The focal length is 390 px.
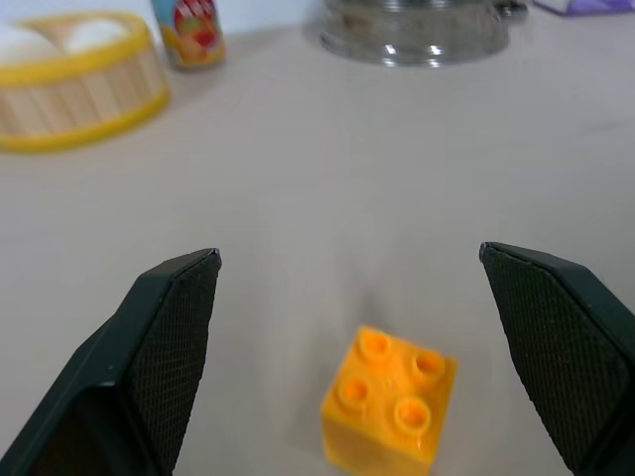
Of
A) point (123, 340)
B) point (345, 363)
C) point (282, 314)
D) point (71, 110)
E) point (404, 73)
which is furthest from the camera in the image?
point (404, 73)

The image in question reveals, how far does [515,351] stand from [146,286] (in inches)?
3.13

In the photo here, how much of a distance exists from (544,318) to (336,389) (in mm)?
63

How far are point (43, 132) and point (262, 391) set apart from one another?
0.275 m

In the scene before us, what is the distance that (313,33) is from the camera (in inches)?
19.53

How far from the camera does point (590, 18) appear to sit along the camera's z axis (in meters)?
0.480

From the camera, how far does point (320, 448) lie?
132 mm

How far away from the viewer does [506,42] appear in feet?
1.403

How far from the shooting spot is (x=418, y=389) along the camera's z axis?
116 millimetres

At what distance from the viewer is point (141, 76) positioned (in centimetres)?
31.5

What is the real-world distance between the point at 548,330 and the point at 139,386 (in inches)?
2.86

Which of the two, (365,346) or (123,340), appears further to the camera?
(365,346)

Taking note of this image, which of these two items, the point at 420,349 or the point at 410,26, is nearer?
the point at 420,349

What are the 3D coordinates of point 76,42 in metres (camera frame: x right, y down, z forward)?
(-0.192, -0.157, 0.305)

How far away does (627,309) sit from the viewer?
64mm

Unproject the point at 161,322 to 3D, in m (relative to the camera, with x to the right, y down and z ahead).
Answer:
(-0.027, 0.014, 0.067)

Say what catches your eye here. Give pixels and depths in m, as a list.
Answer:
- yellow-orange cube (390,399): 0.114 m

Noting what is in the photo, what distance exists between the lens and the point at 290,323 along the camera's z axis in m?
0.167
